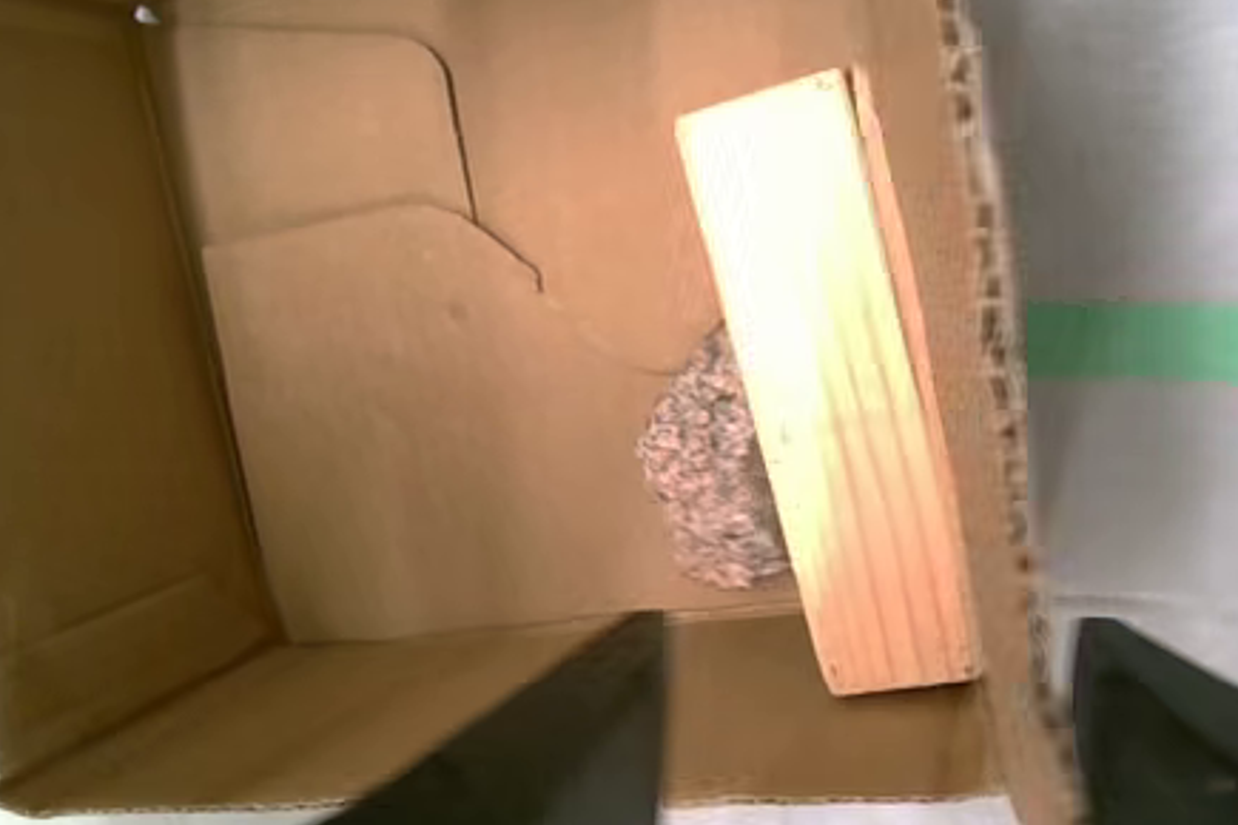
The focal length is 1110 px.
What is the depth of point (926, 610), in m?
0.227
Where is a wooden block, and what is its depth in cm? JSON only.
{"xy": [775, 163], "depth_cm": 21.4}
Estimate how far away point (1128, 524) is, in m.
0.279
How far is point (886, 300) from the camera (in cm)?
21.4
